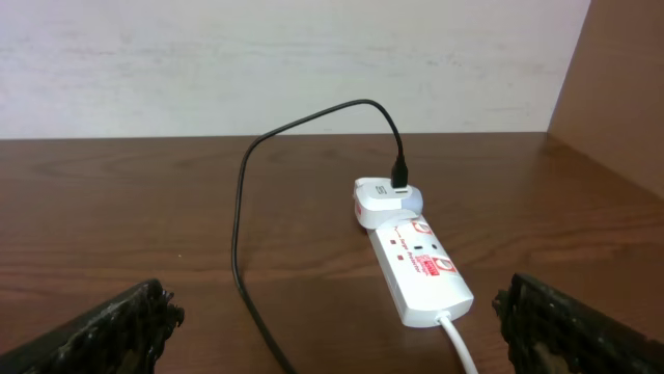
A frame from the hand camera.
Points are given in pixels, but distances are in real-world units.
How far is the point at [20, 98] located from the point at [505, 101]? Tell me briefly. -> About 849 mm apart.
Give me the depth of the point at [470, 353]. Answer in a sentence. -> It's roughly 266 mm from the lens.
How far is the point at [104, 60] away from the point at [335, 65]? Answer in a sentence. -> It's about 367 mm.
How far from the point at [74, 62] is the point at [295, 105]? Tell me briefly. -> 348 mm or so.
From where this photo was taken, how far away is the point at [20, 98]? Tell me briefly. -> Depth: 530 mm.
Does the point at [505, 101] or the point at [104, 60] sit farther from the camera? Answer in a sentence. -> The more distant is the point at [505, 101].
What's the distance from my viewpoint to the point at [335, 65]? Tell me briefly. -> Estimated at 579 mm.
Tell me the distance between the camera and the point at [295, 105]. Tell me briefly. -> Around 603 mm.
